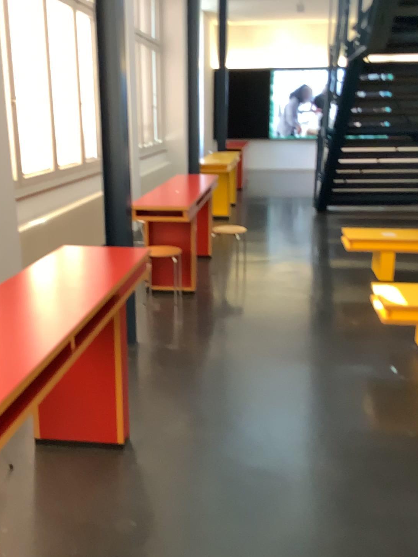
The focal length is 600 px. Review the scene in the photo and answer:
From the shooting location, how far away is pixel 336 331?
4.56 m

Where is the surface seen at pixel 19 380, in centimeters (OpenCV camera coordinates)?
(-55, 29, 174)

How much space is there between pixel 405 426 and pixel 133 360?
69.6 inches

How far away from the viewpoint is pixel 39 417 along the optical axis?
2959 millimetres

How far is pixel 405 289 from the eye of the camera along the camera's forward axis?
4188mm

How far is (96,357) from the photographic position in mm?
2899

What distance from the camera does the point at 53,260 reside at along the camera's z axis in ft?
9.58

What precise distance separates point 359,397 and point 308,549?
1365 millimetres

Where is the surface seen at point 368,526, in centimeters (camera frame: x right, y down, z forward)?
(64, 100, 245)

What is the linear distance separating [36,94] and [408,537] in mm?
3981

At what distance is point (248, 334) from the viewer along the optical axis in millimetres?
4517

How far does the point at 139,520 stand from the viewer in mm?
2470

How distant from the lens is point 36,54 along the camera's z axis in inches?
183

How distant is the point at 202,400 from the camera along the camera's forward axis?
138 inches

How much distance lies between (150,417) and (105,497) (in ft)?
2.41

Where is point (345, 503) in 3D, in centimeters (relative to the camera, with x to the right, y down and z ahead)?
(58, 96, 259)
